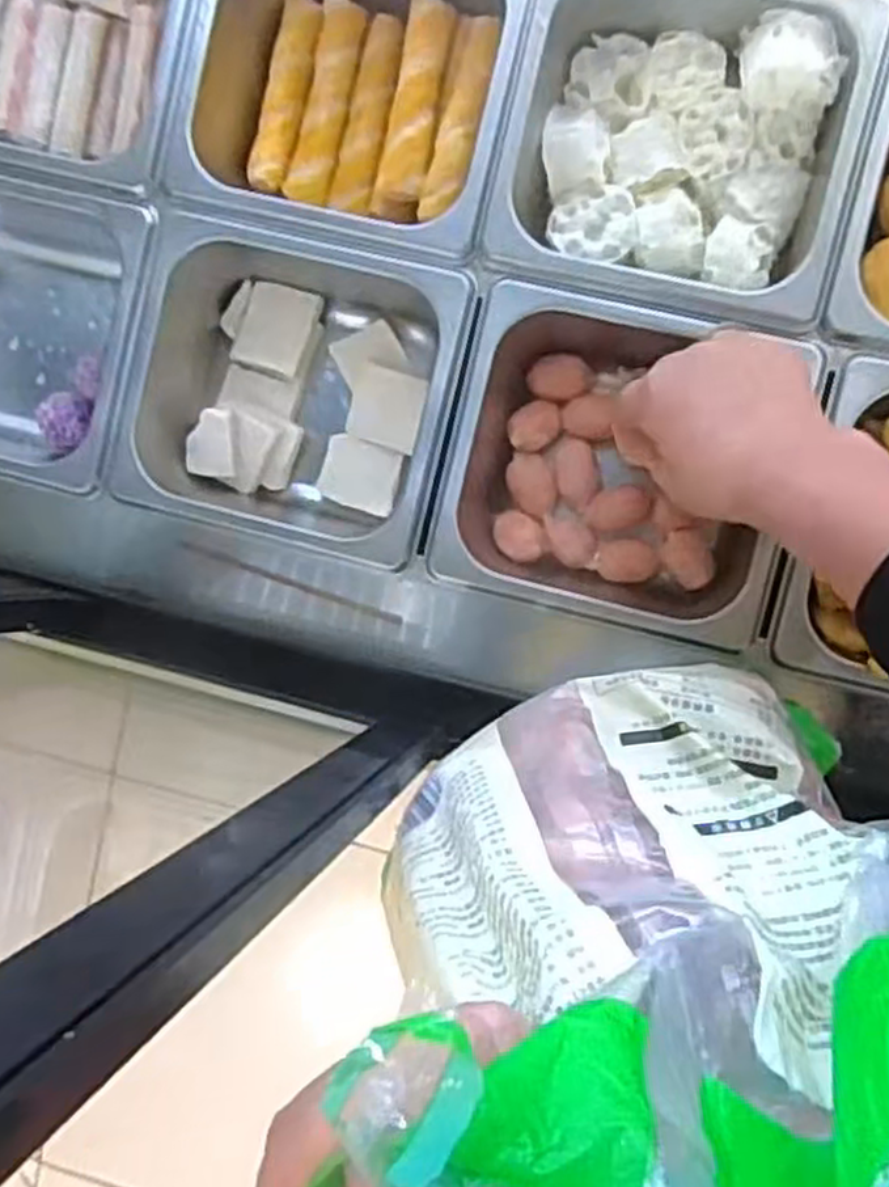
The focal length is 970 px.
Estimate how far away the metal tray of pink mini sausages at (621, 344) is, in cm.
51.9
